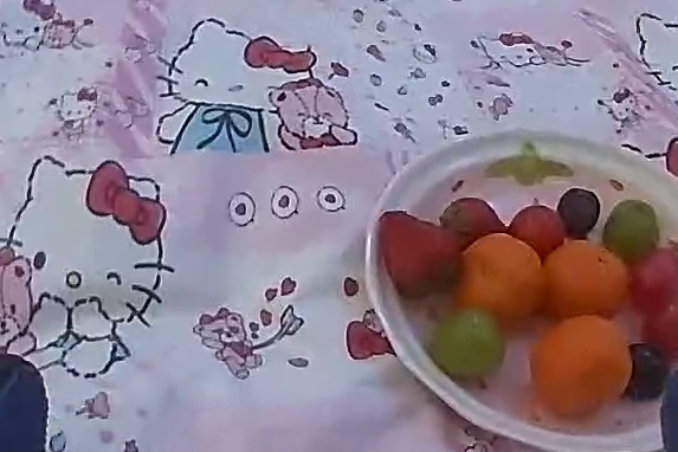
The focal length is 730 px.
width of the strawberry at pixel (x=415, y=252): 3.6 cm.
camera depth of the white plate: 28.4 cm.
